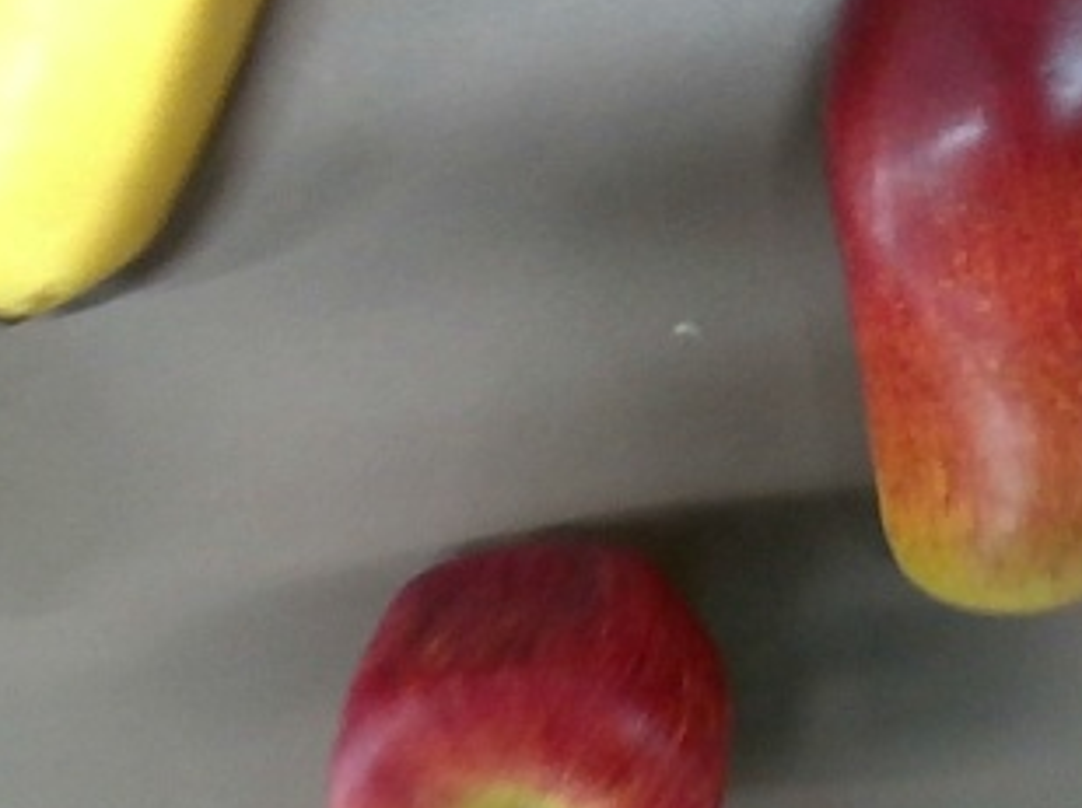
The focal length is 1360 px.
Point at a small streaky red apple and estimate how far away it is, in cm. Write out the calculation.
Position in the image: (533, 767)
Endpoints: (330, 760), (725, 786)
Span in pixels = √((725 - 330)² + (786 - 760)²) = 396 px
Physical span ≈ 6.1 cm
Distance from the camera = focal length × physical span / span in pixels = 1360 × 6.1 / 396 = 20.9 cm
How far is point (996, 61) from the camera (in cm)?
17.3
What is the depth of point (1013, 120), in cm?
17.3
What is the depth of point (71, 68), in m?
0.193
